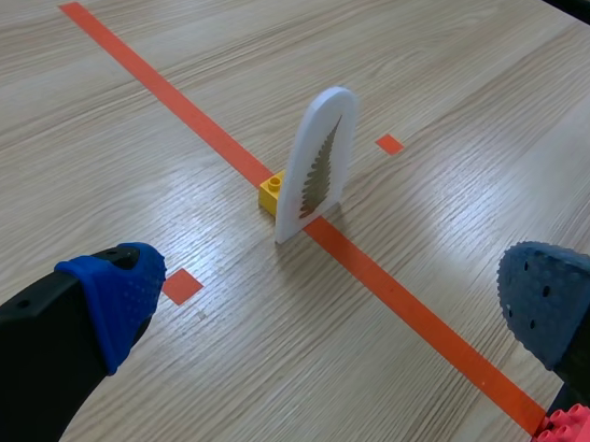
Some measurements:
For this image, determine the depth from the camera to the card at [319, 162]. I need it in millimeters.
Approximately 264 mm.
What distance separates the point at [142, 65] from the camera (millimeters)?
I'd estimate 388 mm.
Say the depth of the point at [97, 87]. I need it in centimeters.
Close to 36.1 cm.
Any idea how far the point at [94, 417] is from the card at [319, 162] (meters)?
About 0.188 m apart.
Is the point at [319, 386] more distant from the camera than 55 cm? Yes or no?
no
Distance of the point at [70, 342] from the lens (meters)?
0.077 m, roughly.
